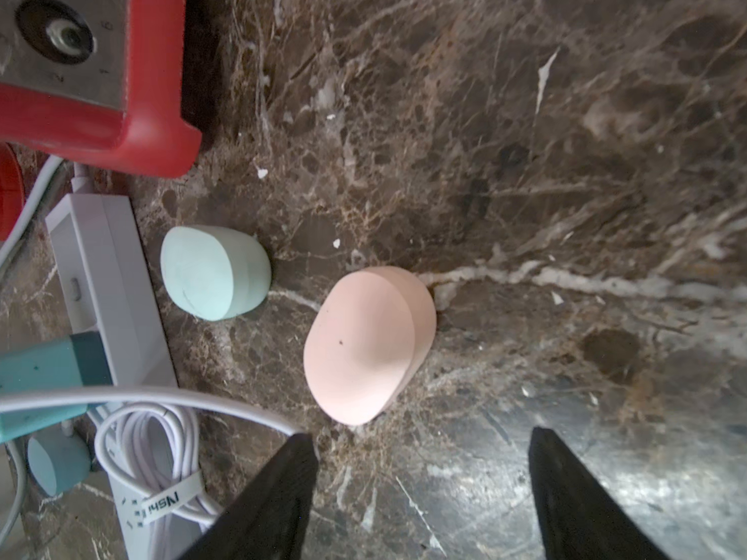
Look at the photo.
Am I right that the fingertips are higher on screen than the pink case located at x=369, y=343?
no
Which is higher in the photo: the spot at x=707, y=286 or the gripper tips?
the spot at x=707, y=286
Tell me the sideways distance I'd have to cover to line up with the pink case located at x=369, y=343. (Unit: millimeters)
left by 19 mm
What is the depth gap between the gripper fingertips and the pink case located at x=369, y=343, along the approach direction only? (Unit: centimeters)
about 3 cm
